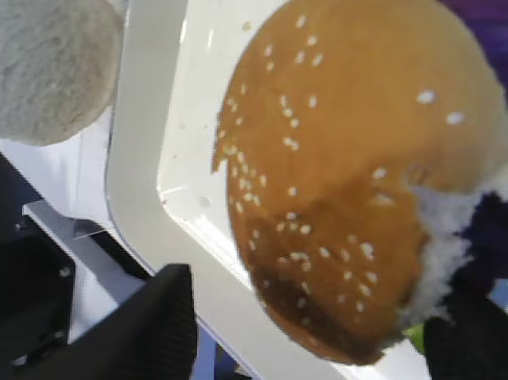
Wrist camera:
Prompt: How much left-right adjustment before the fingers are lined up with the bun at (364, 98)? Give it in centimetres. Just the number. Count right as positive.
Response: +0.9

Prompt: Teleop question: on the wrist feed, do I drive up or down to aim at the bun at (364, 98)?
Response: up

